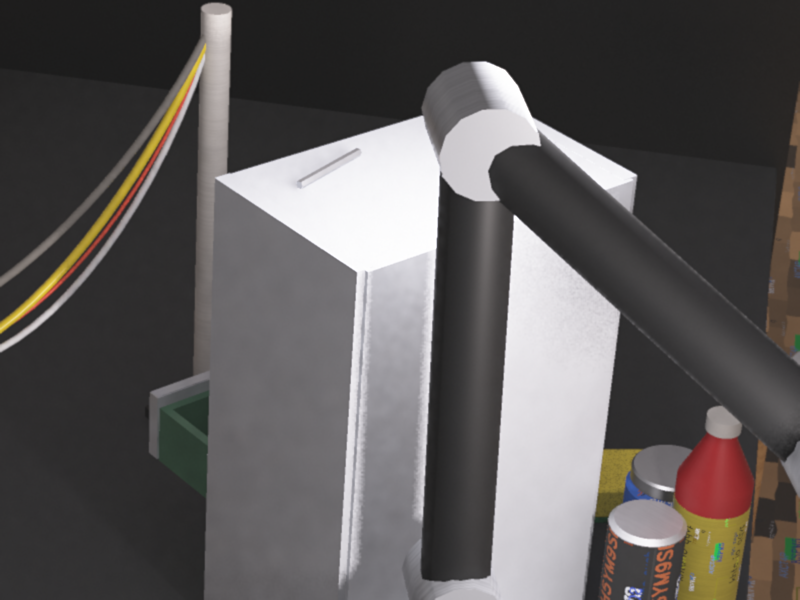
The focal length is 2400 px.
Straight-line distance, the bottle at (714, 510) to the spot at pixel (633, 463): 12 cm.
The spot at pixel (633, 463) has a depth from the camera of 211 cm.
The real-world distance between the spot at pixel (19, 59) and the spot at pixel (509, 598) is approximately 124 cm.
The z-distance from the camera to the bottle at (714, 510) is 201 cm.
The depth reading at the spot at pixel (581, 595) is 208 cm.
